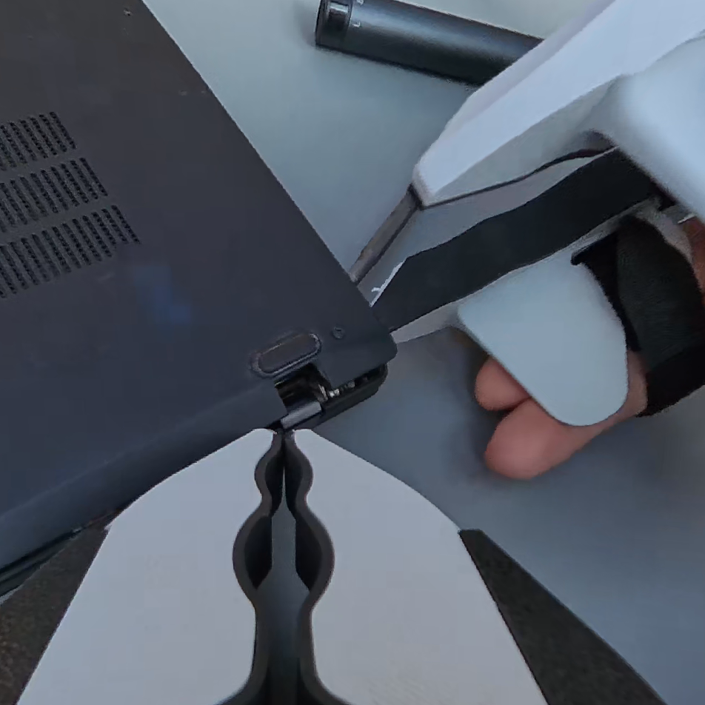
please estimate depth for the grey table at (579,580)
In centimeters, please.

16.7 centimeters

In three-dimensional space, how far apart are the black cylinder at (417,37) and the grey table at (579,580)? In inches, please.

7.3 inches

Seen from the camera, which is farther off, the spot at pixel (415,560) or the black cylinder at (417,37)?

the black cylinder at (417,37)

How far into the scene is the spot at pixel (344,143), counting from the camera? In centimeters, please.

21.9 centimeters

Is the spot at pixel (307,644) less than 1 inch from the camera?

nope

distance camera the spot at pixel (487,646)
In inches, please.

2.8 inches

